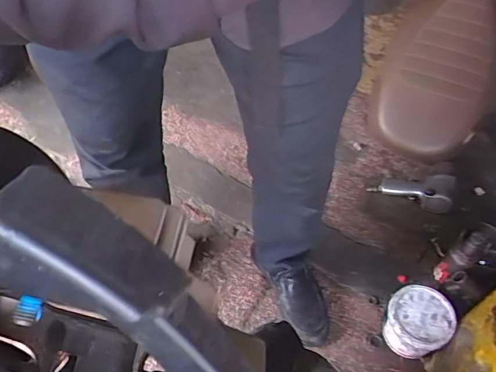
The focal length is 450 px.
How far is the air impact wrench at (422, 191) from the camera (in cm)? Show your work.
Edges: (366, 188), (453, 200)
Actual span across the view ≈ 21.6 cm
Apparent span = √((453 - 366)² + (200 - 188)²) = 88 px
Distance = focal length · actual span / apparent span = 450 · 21.6 / 88 = 110.5 cm
